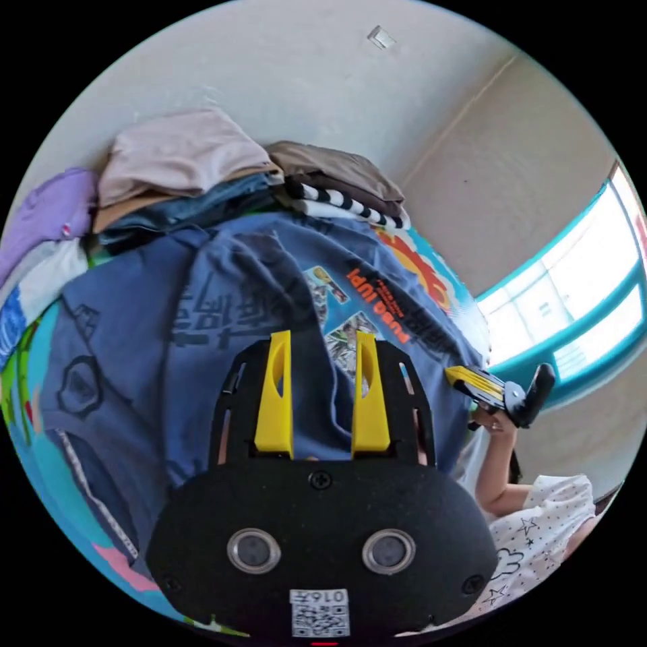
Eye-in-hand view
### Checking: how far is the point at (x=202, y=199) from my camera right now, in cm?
23 cm

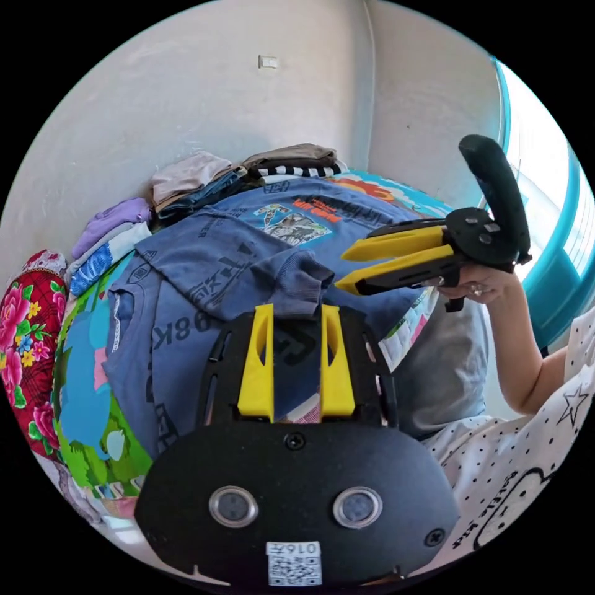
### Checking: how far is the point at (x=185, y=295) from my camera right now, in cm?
28 cm

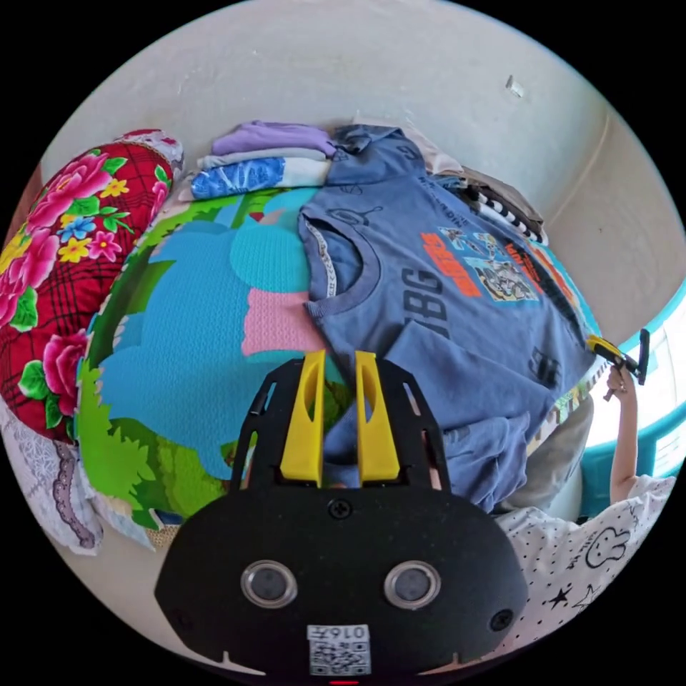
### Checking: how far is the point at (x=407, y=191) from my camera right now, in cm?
42 cm

